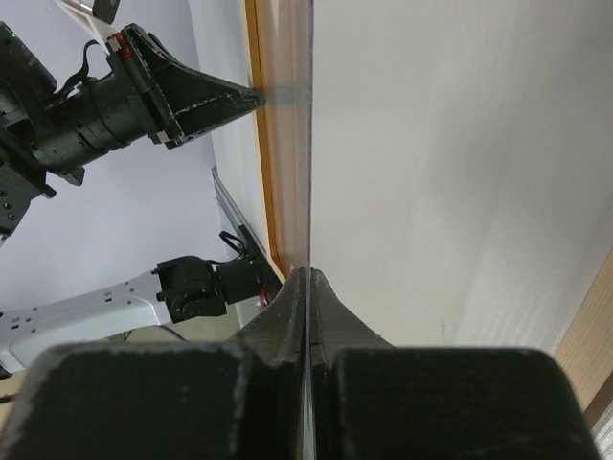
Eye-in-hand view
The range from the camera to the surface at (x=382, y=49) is 20 centimeters.
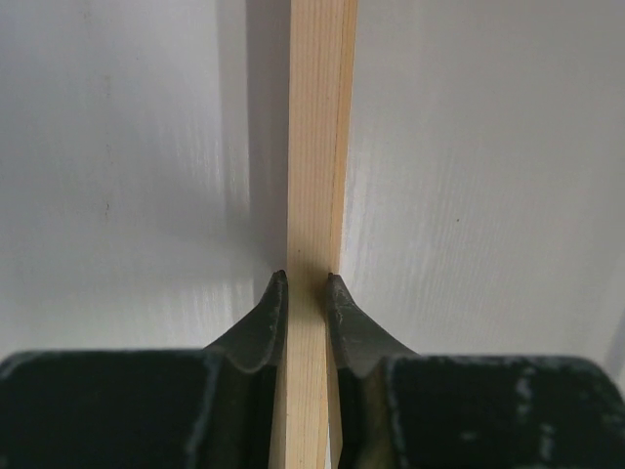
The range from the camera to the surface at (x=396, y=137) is 15 centimeters.
